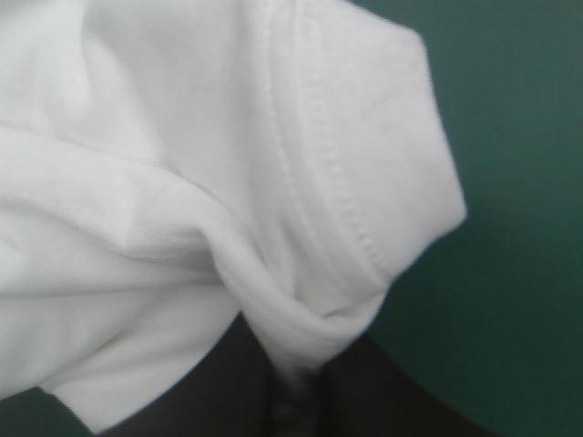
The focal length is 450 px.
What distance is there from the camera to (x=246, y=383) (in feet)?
0.24

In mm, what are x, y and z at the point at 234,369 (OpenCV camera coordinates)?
(-10, 30, 78)

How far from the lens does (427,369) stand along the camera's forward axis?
0.17 metres

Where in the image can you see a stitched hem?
(319, 173)

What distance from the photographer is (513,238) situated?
0.494 feet

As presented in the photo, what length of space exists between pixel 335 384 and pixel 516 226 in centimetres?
10.3

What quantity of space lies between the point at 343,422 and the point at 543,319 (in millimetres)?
123

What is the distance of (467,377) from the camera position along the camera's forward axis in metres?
0.16

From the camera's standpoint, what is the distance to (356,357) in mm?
83

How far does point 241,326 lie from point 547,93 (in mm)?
116

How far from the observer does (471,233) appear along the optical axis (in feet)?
0.50

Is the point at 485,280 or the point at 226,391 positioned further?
the point at 485,280

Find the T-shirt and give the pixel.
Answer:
(182, 182)

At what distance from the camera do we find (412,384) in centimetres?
7.4

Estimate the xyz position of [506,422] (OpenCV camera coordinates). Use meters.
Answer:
(0.079, 0.083, 0.166)

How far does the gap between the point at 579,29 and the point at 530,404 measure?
12.8cm

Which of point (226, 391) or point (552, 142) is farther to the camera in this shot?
point (552, 142)

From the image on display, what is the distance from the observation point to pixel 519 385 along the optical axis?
0.16 meters
